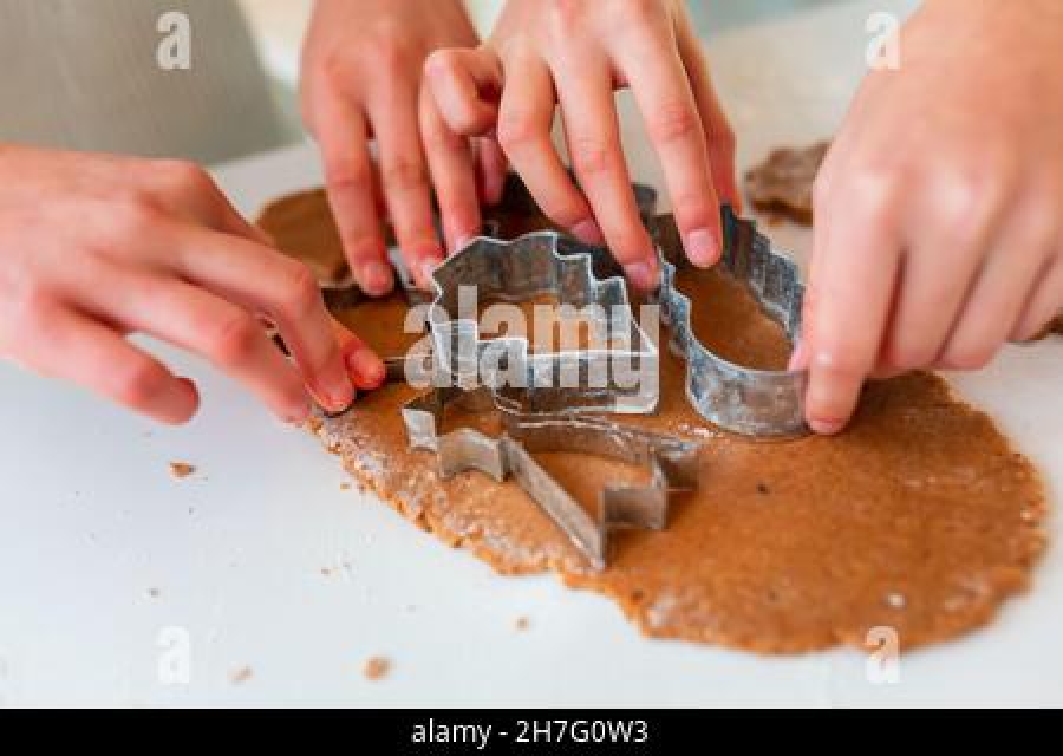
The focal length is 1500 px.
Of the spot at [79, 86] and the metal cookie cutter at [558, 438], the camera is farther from the spot at [79, 86].
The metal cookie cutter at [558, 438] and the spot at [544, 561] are 0.036 metres apart.
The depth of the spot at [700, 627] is 0.356 metres.
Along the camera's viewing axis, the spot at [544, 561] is 0.377 metres out.
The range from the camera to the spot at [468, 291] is 0.446 metres.
